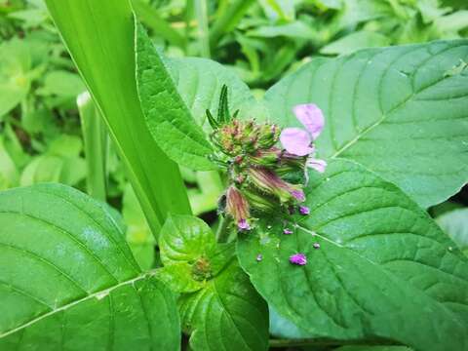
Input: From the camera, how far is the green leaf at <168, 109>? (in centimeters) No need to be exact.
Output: 11cm
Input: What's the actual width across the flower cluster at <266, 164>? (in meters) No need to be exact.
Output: 0.02m
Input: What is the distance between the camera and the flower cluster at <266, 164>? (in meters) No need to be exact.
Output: 0.12m
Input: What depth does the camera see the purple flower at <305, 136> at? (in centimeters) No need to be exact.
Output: 11cm
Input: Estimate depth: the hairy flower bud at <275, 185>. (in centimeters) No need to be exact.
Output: 12cm
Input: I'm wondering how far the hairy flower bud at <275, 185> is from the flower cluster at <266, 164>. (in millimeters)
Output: 4mm
